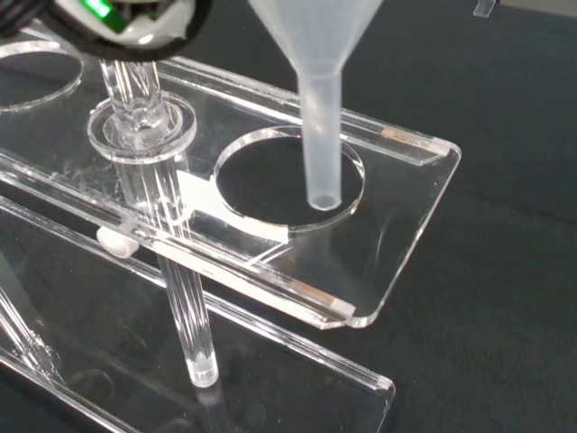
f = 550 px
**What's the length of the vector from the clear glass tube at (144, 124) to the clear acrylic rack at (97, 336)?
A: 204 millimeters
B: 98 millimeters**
A

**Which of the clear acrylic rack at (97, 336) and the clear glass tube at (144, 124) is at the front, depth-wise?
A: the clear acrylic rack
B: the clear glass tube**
B

